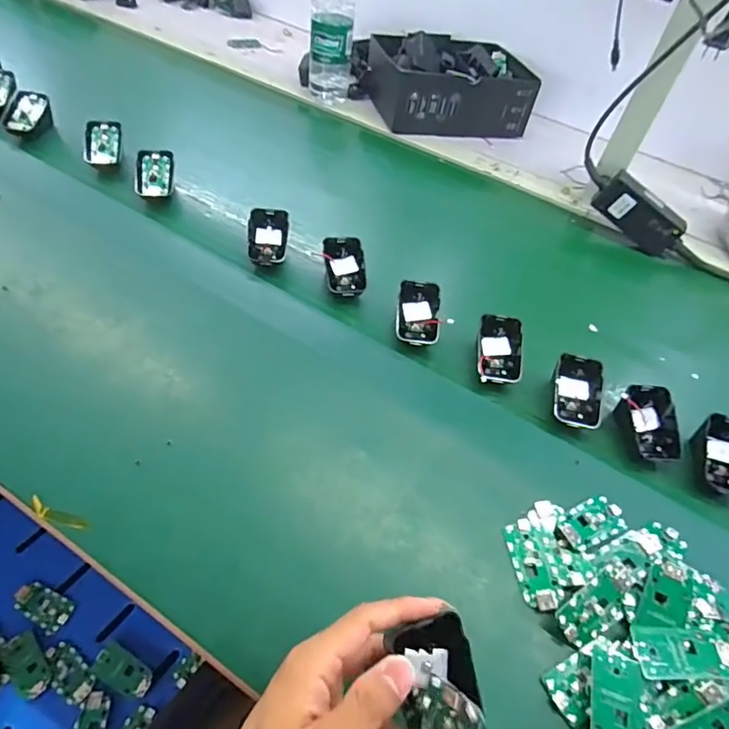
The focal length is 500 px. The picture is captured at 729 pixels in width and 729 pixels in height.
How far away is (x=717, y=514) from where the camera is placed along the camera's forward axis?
1.427ft

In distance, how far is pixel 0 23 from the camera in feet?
3.75

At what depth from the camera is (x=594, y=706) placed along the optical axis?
1.037ft

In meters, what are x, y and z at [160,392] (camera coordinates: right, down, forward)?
(-0.182, 0.025, 0.441)

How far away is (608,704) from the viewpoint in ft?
1.04

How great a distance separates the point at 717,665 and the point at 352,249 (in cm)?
46.7

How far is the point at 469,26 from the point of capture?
3.083 ft

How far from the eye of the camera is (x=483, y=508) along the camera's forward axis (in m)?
0.40

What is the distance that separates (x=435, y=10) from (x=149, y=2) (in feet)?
2.05

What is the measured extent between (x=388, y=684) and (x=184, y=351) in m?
0.34

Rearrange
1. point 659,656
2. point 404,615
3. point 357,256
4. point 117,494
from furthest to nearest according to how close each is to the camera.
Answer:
1. point 357,256
2. point 117,494
3. point 659,656
4. point 404,615

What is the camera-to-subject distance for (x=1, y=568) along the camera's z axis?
0.55 m

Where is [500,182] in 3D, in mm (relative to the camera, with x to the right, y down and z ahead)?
(205, -273, 745)

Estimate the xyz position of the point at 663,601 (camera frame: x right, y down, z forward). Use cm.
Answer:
(21.5, 17.1, 35.7)

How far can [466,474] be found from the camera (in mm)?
421

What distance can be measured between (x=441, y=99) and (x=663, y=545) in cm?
68.5

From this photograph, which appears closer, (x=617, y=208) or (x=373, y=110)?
(x=617, y=208)

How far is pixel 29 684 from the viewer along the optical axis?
0.48 meters

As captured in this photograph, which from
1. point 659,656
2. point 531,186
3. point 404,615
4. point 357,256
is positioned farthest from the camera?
point 531,186

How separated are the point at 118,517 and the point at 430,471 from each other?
247 mm

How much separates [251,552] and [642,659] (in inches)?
11.13

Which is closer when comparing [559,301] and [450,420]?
[450,420]
